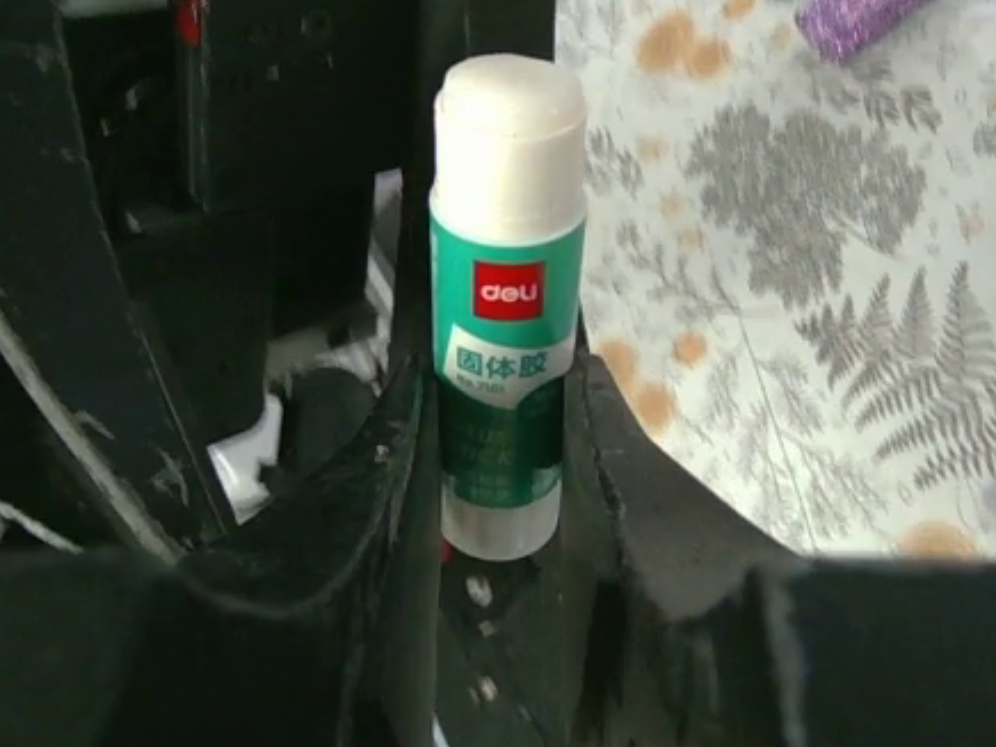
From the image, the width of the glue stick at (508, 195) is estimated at 1.8 cm.
